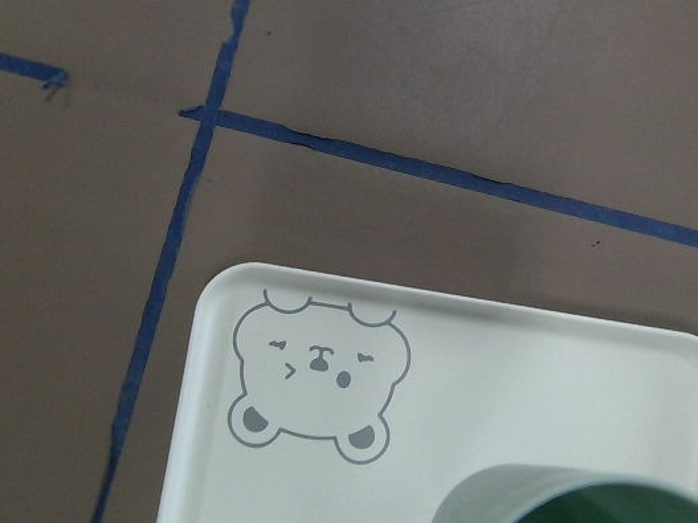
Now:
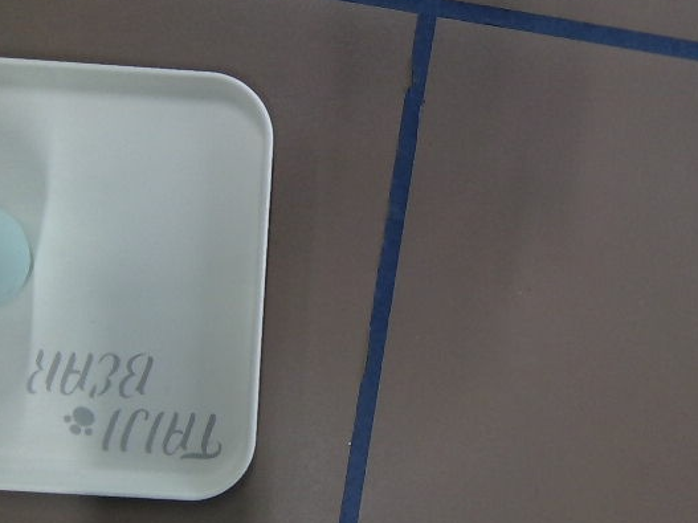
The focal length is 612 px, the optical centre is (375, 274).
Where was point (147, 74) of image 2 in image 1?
[616, 324]
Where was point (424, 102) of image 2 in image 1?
out of view
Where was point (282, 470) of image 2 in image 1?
out of view
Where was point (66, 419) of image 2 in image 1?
out of view
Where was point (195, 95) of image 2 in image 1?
[654, 345]
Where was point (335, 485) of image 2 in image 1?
out of view
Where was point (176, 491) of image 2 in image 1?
out of view
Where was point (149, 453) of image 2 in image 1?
out of view
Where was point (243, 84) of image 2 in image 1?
out of view
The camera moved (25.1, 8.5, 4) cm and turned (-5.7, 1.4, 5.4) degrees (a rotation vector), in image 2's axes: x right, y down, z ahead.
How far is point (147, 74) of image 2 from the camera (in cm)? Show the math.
Match in image 1: (616, 324)
Lens distortion: small
With the camera's turn undone = (616, 324) rotated by (5.7, -1.4, -5.4) degrees = (599, 241)
Shift in x = 599 - 147 = 452 px
Pixels from centre = 599 - 375 = 224 px
Depth = (focal length · move right - pixels from centre · move ahead) / shift = (612 · 25.1 - 224 · 4) / 452 = (15361.2 - 896) / 452 = 14465.2 / 452 = 32.0 cm
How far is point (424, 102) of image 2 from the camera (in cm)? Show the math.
Match in image 1: out of view, so can't triangulate
Depth by eye ≈ 33.2 cm
